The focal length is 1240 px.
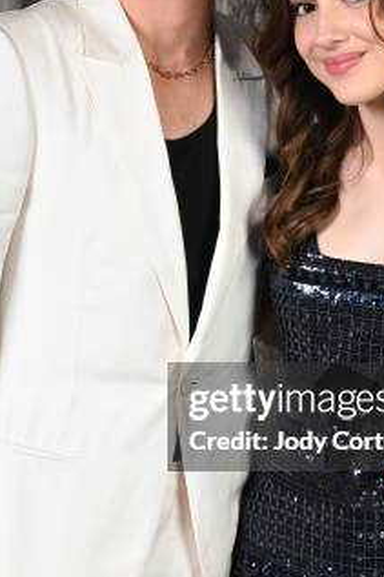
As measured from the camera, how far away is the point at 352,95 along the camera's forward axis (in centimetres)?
167

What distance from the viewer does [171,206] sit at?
64.1 inches

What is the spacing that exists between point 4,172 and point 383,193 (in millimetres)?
546

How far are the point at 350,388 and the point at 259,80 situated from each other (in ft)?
1.68

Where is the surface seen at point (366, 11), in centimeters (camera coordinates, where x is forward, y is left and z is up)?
(165, -24, 37)

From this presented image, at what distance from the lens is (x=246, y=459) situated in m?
1.78

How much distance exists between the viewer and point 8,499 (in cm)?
164

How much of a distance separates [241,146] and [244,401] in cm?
36

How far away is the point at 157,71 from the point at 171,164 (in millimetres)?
152

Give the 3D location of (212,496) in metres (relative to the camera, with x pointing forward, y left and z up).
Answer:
(1.70, -0.03, -0.28)

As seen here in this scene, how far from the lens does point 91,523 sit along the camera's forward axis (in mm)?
1643

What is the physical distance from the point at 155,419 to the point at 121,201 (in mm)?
290

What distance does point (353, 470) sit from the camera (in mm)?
1687

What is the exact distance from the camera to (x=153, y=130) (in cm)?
164

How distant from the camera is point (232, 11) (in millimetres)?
2695

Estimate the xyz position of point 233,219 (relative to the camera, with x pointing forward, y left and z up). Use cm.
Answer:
(172, -6, 10)

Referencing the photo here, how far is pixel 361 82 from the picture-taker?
65.5 inches

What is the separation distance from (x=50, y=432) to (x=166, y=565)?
0.86 feet
